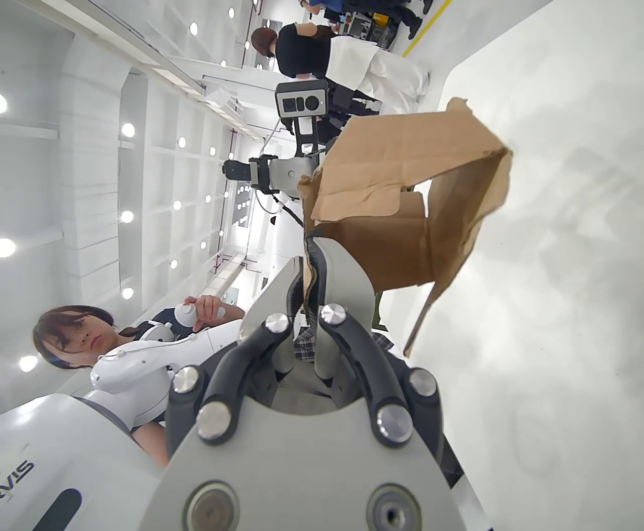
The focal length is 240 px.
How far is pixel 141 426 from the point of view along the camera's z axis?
0.41 metres

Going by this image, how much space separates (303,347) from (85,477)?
53.2cm

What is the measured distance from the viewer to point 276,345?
0.262 ft

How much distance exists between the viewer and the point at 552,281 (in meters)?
0.23

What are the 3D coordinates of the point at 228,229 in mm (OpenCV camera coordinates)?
(-2307, -741, 6466)

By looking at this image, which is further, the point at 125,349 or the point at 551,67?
the point at 125,349

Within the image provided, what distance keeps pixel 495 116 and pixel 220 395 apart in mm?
470

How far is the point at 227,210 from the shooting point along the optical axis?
6430mm

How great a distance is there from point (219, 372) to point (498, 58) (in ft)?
1.75

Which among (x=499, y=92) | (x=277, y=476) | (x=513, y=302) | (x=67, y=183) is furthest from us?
(x=67, y=183)

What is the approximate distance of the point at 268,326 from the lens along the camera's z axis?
0.268 feet

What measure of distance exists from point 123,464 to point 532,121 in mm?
643

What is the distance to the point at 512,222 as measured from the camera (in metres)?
0.29

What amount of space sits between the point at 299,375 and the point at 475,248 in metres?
0.55

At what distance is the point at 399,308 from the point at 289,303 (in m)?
0.51

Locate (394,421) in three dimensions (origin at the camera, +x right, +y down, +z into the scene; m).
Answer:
(0.019, 0.039, 0.055)

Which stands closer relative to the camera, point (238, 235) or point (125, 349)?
point (125, 349)

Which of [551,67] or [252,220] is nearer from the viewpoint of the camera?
[551,67]

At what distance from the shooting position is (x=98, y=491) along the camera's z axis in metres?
0.22

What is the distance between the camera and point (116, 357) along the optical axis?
1.334 ft

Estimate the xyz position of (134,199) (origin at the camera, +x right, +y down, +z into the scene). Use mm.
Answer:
(-3002, -960, 3918)

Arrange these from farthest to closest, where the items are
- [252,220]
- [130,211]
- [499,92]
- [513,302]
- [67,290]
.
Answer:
[252,220]
[130,211]
[67,290]
[499,92]
[513,302]

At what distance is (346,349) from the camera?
7.5 centimetres
